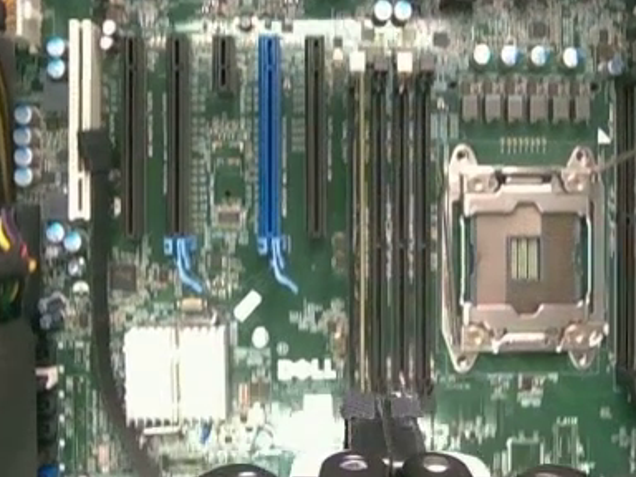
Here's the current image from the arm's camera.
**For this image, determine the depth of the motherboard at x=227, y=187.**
Somewhere near 0.297 meters.

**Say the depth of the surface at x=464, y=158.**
Its depth is about 0.295 meters.

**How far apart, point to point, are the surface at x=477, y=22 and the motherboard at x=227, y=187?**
They're about 0.138 meters apart.

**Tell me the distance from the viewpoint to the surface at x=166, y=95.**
Maybe 0.290 meters.

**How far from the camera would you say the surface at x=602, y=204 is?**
The depth is 0.296 meters.

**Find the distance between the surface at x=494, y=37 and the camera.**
It's 0.292 meters away.

